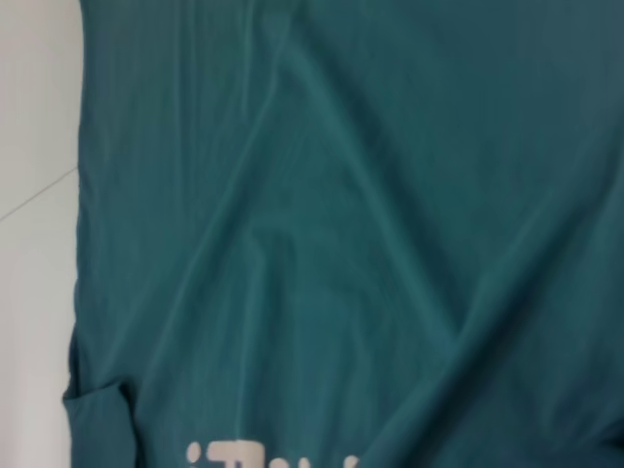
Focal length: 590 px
Depth reading at the point at column 488, row 99, in centimetres?
29.0
Tell me the distance between the camera and the point at column 251, row 227. Report lengths in centimetres.
39.5
Can you tell if the point at column 562, row 175 is closer to the camera than the point at column 200, row 211?
yes
How far away does the point at column 415, row 424 sit from the point where this was shot, in centimetres?
27.3
